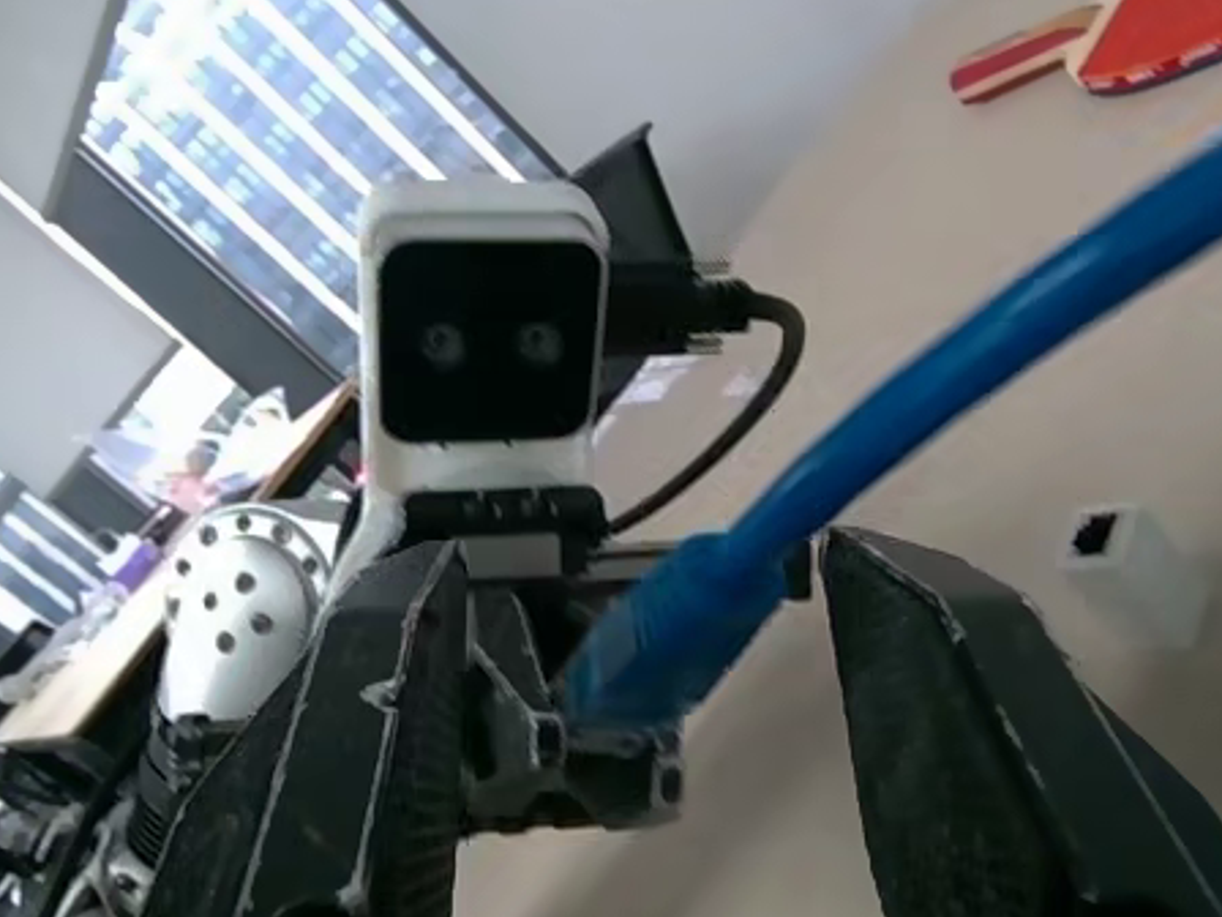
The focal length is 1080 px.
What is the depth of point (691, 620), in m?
0.108
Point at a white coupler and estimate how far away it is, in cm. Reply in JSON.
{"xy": [1127, 569], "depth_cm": 25.0}
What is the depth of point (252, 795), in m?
0.064
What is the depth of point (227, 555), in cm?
32.5
